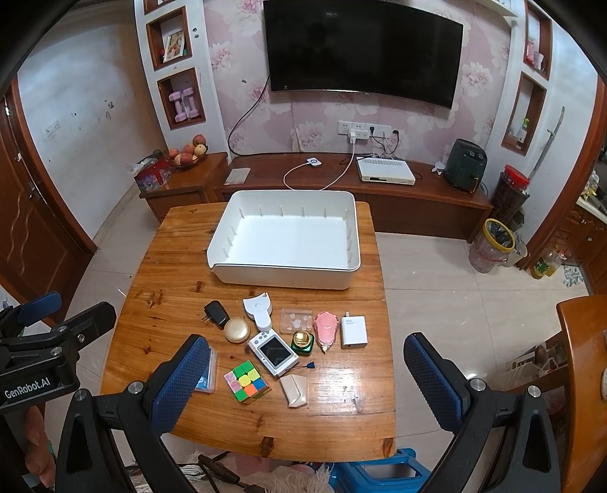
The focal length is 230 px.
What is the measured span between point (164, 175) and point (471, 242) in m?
2.020

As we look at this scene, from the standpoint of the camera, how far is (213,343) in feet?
1.372

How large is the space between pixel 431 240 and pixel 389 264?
0.402 m

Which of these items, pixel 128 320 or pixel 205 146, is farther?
pixel 205 146

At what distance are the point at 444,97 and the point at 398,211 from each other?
0.785 metres

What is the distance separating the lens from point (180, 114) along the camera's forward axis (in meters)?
1.078

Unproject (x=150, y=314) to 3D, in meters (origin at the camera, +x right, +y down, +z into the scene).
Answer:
(-0.366, 0.109, 0.453)

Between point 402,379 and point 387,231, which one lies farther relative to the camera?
point 387,231

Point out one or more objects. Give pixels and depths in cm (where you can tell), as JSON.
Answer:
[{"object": "large curved television", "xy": [362, 53]}, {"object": "long low wooden cabinet", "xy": [417, 197], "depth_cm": 114.9}, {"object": "fruit bowl", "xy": [188, 152], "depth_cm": 110.6}, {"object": "dark wooden door", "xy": [34, 212]}]

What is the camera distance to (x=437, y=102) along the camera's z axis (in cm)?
92.8

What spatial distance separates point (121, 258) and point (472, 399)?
6.713 ft

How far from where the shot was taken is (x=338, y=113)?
1.153 m

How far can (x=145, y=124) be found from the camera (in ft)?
5.963

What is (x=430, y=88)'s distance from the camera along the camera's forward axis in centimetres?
87.1

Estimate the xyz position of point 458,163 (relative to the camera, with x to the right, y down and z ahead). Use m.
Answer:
(0.895, -0.619, 1.071)

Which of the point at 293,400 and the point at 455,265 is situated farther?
the point at 455,265

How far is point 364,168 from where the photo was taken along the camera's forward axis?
119.2cm

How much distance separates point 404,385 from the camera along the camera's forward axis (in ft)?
2.980
